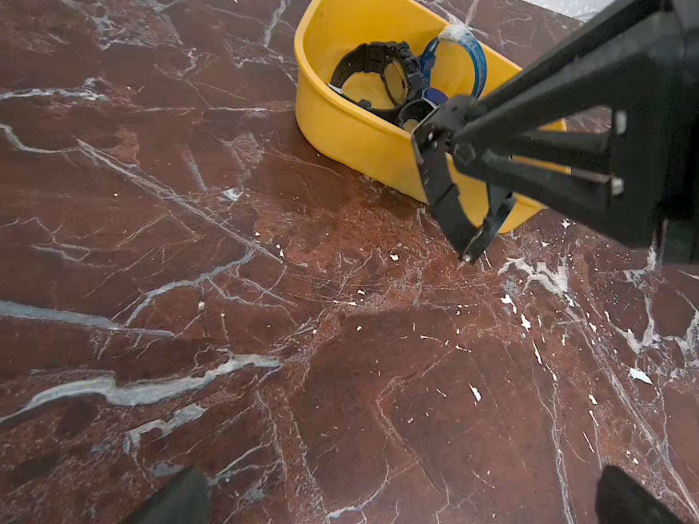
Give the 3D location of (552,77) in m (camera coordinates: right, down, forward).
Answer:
(0.070, -0.059, 0.123)

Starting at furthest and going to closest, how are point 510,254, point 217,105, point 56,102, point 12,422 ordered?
point 510,254, point 217,105, point 56,102, point 12,422

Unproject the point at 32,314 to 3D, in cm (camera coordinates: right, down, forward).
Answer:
(-15.7, 2.5, 21.9)

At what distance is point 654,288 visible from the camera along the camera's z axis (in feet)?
1.270

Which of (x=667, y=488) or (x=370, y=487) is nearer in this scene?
(x=370, y=487)

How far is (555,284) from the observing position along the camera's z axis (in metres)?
0.341

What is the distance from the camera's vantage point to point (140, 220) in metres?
0.257

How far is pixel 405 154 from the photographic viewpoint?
0.282m

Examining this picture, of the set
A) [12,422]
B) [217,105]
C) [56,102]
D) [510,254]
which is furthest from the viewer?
[510,254]

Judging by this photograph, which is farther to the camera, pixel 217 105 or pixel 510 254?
pixel 510 254

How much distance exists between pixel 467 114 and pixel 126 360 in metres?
0.207

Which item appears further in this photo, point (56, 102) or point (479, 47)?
point (479, 47)

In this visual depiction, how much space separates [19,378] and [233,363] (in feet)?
0.304

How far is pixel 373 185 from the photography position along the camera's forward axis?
0.326 metres

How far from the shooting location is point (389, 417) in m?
0.244

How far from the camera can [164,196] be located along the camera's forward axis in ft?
0.879

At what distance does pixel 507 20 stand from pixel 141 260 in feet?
1.888

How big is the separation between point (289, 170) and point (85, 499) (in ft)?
0.709

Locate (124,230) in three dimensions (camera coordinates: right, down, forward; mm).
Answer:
(-131, -17, 251)

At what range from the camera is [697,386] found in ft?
1.119

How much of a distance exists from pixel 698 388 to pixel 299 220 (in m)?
0.421

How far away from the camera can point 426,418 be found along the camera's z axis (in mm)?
250

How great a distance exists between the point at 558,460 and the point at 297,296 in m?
0.222
